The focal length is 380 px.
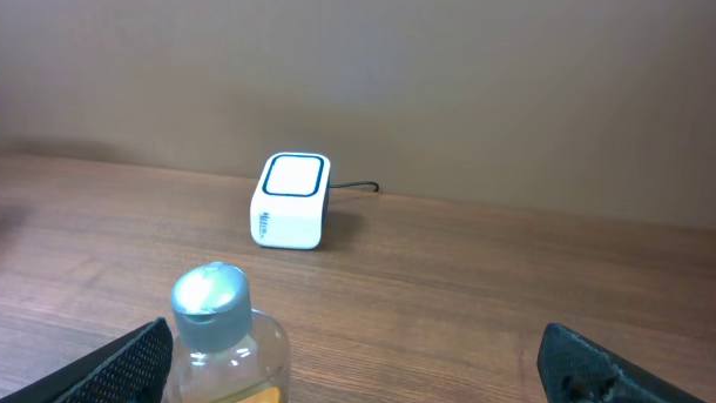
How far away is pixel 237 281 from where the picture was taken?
160 millimetres

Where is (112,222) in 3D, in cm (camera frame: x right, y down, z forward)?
(-34.7, 3.0, 53.1)

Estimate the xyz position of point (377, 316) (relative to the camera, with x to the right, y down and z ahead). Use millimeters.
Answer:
(19, 114, 376)

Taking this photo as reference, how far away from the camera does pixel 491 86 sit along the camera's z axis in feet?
1.778

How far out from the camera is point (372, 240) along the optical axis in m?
0.508

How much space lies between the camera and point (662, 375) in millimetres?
321

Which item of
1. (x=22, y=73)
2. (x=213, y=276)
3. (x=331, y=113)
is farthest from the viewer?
(x=22, y=73)

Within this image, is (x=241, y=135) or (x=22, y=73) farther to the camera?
(x=22, y=73)

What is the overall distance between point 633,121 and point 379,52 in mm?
365

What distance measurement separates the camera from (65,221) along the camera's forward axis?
0.528m

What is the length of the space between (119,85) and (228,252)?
43.7 cm

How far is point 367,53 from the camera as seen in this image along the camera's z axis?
0.561 metres

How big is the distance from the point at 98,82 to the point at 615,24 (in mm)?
828

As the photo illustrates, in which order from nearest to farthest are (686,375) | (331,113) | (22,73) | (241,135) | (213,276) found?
(213,276) < (686,375) < (331,113) < (241,135) < (22,73)

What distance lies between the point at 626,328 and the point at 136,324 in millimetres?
471

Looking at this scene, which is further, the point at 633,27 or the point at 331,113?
the point at 331,113

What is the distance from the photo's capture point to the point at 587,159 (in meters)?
0.554

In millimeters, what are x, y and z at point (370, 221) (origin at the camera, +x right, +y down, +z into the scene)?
(18, 29, 556)

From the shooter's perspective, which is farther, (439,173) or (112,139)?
(112,139)

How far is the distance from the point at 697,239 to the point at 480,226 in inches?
11.84

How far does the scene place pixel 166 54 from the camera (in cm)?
63.3

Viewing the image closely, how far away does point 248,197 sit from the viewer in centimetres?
61.6

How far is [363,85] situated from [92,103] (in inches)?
20.68
